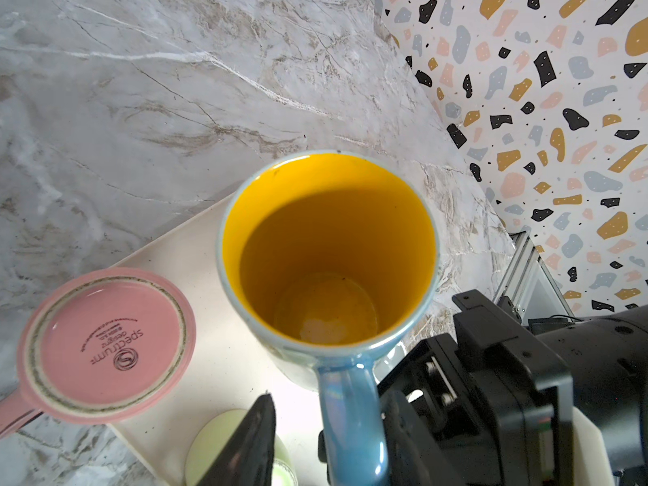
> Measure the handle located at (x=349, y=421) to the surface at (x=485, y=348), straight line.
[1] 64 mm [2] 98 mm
1
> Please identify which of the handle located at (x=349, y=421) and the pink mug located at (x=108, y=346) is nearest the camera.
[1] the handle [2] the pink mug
1
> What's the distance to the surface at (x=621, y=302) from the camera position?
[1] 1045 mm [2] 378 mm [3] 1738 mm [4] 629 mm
4
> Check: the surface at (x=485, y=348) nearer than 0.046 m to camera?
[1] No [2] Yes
1
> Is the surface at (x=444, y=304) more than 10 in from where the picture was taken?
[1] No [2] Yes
2
